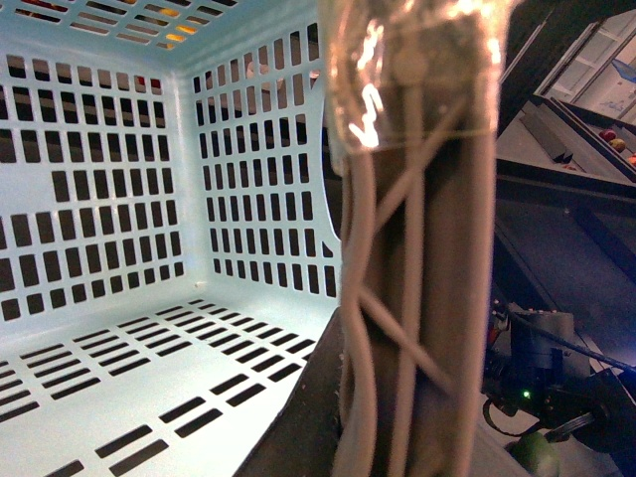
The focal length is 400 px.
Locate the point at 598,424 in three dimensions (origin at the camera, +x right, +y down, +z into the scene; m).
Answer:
(0.249, 0.160, 0.348)

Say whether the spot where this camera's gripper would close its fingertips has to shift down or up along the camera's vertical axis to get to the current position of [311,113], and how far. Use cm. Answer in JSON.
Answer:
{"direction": "up", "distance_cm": 10.9}

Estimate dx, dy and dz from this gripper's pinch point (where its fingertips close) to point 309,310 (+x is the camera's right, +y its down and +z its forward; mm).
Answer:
(-17, 32, 201)

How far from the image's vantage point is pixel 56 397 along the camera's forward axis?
222mm

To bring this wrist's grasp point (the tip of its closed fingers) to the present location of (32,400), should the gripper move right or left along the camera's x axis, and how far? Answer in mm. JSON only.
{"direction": "left", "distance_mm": 168}

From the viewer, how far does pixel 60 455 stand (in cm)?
17.9

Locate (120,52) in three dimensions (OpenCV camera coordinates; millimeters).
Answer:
(-149, -145, 297)

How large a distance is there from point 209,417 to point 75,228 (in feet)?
0.594

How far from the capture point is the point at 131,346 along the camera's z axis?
27.5 centimetres

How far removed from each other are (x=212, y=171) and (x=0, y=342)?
19.0 centimetres

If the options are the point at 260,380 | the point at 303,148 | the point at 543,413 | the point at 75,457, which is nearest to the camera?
the point at 75,457

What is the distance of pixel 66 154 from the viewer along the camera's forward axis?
0.921 ft

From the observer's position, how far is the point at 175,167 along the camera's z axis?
341 millimetres

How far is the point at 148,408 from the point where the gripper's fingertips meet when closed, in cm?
16.4

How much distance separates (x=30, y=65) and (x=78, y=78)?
2.8cm

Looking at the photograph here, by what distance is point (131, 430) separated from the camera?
0.195 m

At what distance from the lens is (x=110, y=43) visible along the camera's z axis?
11.40 inches

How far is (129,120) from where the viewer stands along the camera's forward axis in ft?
1.048

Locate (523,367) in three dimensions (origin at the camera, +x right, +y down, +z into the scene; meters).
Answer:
(0.201, 0.121, 0.385)

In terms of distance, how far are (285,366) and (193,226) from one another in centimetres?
16.6

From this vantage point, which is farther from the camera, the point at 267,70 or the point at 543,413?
the point at 543,413

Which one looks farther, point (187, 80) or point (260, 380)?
point (187, 80)

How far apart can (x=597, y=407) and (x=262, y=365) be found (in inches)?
12.00

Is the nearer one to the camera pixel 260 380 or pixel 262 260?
pixel 260 380

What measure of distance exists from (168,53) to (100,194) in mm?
121

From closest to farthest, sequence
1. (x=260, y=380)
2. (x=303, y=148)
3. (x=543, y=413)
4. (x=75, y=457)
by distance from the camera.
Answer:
1. (x=75, y=457)
2. (x=260, y=380)
3. (x=303, y=148)
4. (x=543, y=413)

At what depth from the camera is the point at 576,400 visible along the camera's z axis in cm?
35.8
